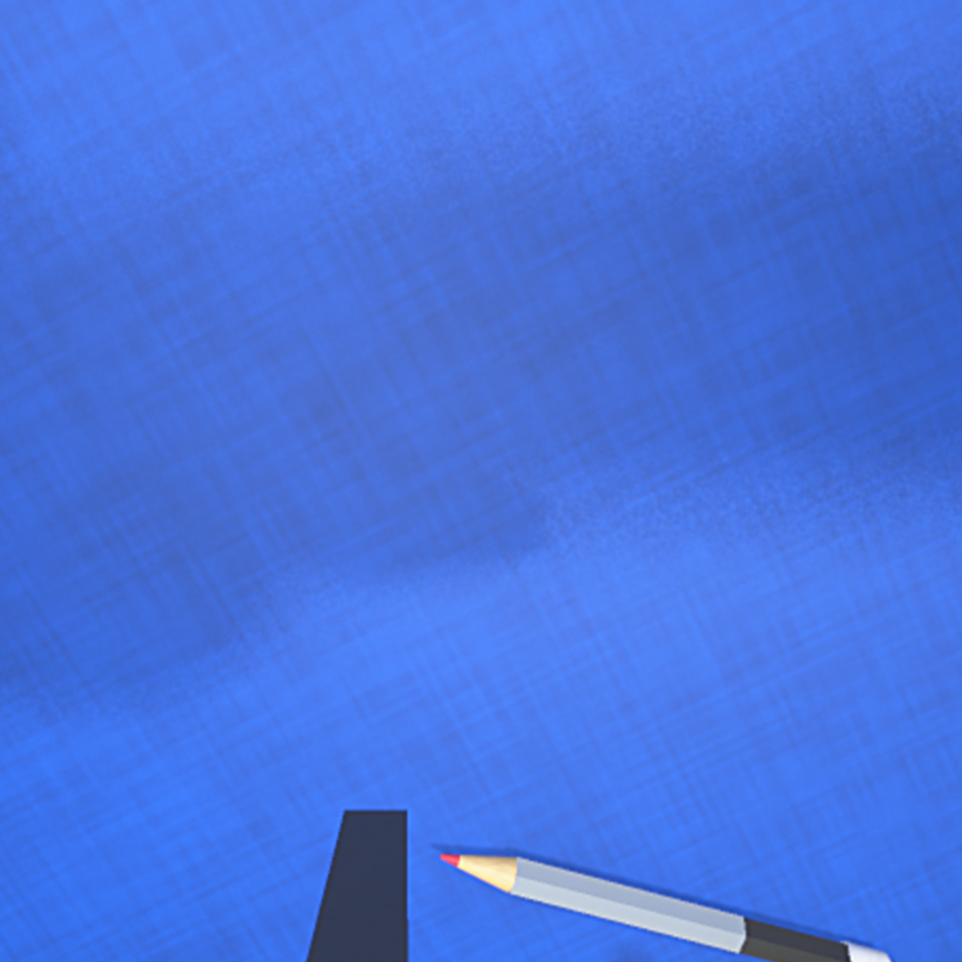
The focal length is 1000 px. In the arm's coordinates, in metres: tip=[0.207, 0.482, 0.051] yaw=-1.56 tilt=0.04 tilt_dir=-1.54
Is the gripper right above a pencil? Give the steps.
Pencil: pixel (681, 918)
Where the gripper would land: (551, 545)
Error right in the picture ≈ 0.032 m
Error up in the picture ≈ -0.085 m
Picture right, in the arm's axes = (cos(yaw), sin(yaw)) = (cos(-1.56), sin(-1.56)) = (0.011, -1.000)
Picture up, in the arm's axes = (-sin(yaw), cos(yaw)) = (1.000, 0.011)
Move = error right × picture right + error up × picture up = 0.032 × (0.011, -1.000) + (-0.085) × (1.000, 0.011) = (-0.085, -0.033) m
Goal = tip + move = (0.207, 0.482) + (-0.085, -0.033) = (0.122, 0.449) m
Length of the move = √((-0.085)² + (-0.033)²) = 0.091 m
Lined up (within 0.02 m)? 0.091 ≥ 0.02, so no
